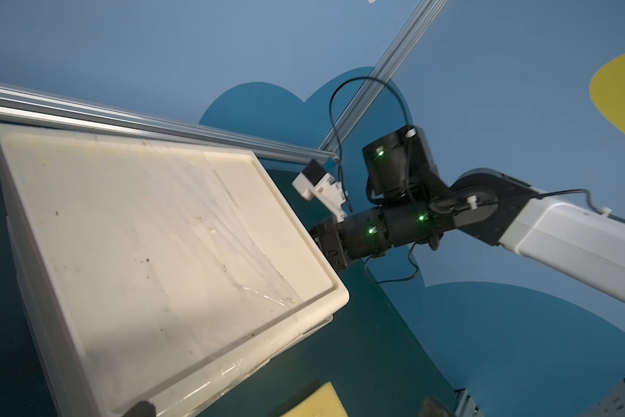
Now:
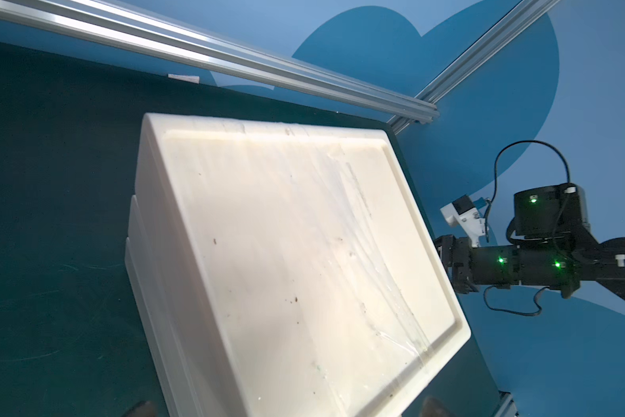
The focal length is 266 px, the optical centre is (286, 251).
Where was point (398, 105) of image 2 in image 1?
[301, 154]
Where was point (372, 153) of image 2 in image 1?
[239, 164]
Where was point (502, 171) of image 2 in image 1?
hidden
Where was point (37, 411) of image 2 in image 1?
out of view
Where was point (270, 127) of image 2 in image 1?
[127, 140]
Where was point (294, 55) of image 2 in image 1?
[198, 122]
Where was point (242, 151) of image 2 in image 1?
[95, 154]
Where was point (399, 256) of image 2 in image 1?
[267, 234]
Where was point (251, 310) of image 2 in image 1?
[90, 263]
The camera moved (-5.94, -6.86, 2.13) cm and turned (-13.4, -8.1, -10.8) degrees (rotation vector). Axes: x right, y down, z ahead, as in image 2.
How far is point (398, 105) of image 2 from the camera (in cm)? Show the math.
In image 1: (301, 154)
Lens distortion: small, but non-square pixels can throw off triangulation
Estimated depth ≈ 60.6 cm
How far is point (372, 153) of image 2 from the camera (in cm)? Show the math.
In image 1: (239, 164)
Lens distortion: small
Corrected for the turn = (239, 164) rotated by (13.4, 8.1, 10.8) degrees = (299, 85)
Parallax in x = 299 − 372 = -73 px
Pixels from centre = 299 − 286 = 13 px
Depth = (focal length × move right − pixels from centre × move ahead) ÷ parallax = (266 × (-5.94) − 13 × 2.13) ÷ (-73) = (-1580.04 − 27.69) ÷ (-73) = -1607.73 ÷ (-73) = 22.0 cm
